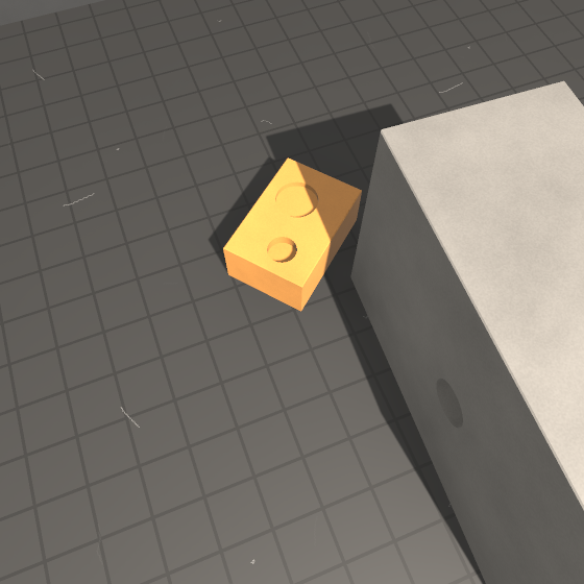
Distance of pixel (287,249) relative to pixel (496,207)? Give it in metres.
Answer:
0.124 m
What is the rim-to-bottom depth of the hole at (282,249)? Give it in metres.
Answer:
0.006 m
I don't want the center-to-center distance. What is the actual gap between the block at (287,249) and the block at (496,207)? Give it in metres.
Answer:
0.014 m
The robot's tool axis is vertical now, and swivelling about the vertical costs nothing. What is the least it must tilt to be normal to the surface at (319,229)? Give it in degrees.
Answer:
0 deg
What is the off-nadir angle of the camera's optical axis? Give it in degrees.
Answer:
27 deg
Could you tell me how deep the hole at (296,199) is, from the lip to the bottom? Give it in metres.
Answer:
0.003 m
